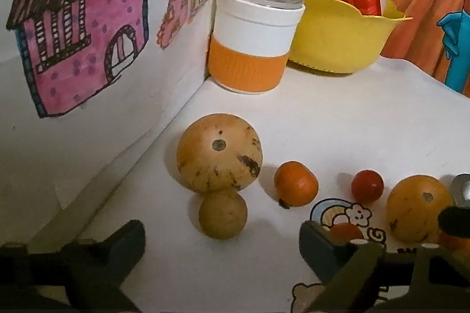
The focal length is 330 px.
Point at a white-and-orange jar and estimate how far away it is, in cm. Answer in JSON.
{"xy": [257, 17], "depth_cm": 25.8}
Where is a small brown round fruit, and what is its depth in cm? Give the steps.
Pixel: (223, 217)
Edge pixels: (217, 191), (229, 239)
Apparent size = sqrt((229 - 217)^2 + (239 - 191)^2) = 49 px
Actual size: about 2.7 cm
Depth = focal length * actual size / apparent size = 330 * 2.7 / 49 = 18.2 cm
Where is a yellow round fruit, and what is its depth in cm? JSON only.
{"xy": [416, 203], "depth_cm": 17.3}
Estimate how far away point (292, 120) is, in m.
0.286
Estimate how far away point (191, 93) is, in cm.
28.5
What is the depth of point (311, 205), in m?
0.208
